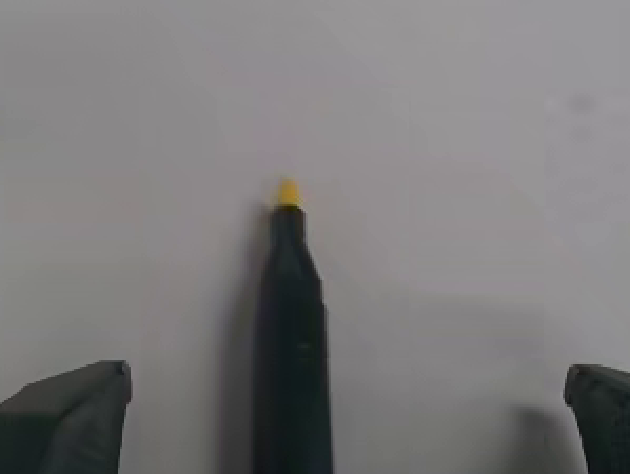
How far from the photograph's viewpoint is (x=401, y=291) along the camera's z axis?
113 millimetres

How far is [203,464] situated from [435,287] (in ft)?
0.131

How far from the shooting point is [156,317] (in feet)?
0.353

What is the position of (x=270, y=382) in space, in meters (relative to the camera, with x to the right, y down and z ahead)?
(-0.005, 0.017, 0.098)

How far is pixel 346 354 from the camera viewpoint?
0.106 meters

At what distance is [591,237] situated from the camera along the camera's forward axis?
12.1 cm

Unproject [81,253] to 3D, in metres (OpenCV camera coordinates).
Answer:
(-0.032, 0.002, 0.112)

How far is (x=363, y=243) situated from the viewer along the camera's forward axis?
0.118 meters

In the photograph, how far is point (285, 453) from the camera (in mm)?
92

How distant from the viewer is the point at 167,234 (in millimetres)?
116

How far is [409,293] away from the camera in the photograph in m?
0.113

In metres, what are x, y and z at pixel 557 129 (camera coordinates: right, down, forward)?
(0.038, -0.017, 0.135)

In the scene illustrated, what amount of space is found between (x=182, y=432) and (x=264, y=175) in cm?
4.3

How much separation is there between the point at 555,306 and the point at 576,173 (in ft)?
0.087

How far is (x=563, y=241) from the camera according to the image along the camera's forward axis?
120 millimetres

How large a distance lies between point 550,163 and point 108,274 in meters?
0.069
